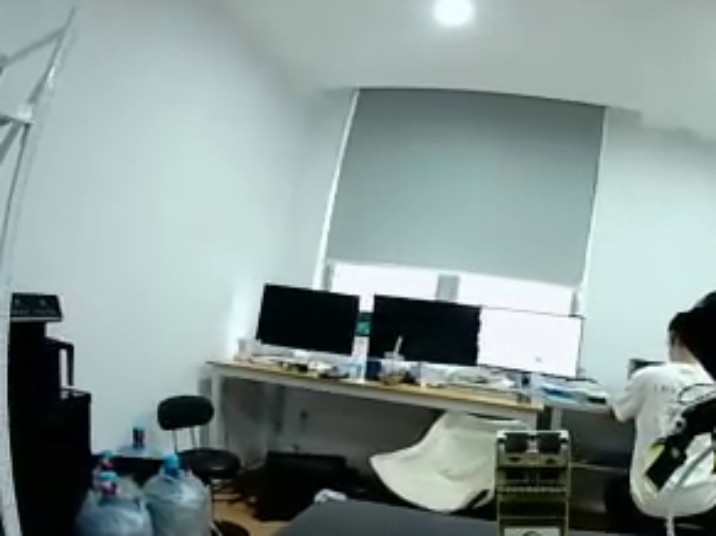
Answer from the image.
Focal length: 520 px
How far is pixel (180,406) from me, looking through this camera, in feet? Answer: 7 ft.
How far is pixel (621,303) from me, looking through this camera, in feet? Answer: 9 ft.
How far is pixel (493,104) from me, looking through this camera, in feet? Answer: 10 ft.
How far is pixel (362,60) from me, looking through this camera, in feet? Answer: 10 ft.
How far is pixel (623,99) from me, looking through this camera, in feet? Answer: 9 ft.
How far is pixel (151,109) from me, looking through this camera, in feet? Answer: 7 ft.
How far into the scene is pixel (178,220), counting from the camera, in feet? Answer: 8 ft.
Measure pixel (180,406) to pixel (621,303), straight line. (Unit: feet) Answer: 8 ft.
